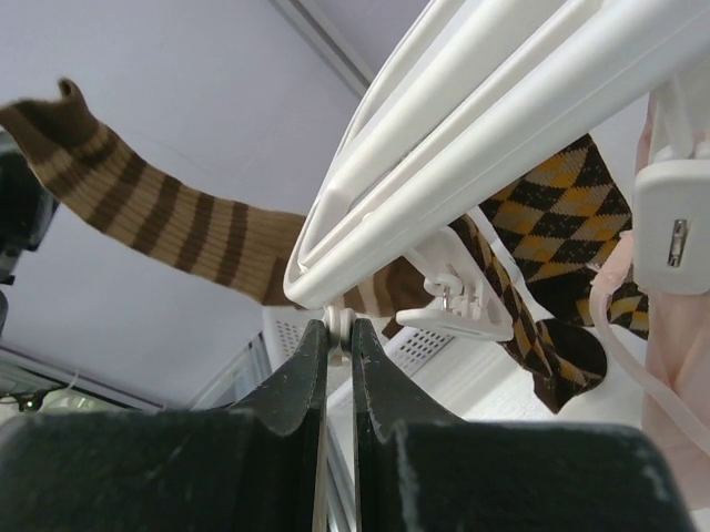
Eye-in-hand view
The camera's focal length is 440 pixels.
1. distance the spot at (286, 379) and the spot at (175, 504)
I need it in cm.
6.2 centimetres
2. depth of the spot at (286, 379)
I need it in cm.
9.2 centimetres
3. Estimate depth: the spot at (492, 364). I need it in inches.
19.2 inches
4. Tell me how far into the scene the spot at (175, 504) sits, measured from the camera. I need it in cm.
3.0 centimetres
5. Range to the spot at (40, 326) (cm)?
70.1 centimetres
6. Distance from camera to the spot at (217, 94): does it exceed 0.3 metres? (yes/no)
yes
